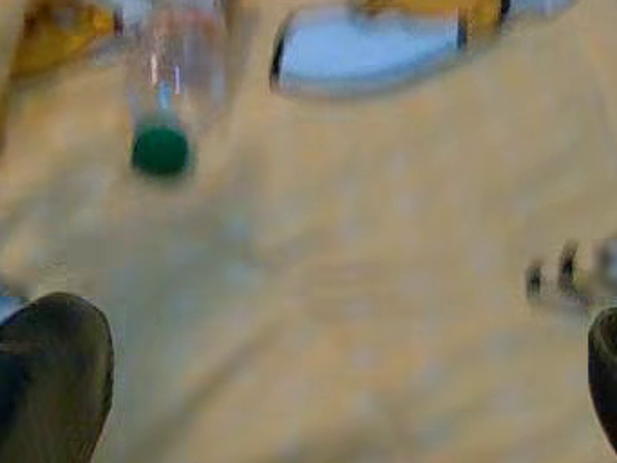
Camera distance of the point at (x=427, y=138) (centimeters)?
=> 36.9 cm
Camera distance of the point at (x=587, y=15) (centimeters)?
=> 43.9 cm
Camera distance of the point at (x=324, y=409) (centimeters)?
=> 28.3 cm
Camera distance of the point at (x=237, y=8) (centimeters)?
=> 46.1 cm
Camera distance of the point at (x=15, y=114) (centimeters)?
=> 41.5 cm
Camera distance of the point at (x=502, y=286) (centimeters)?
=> 30.4 cm
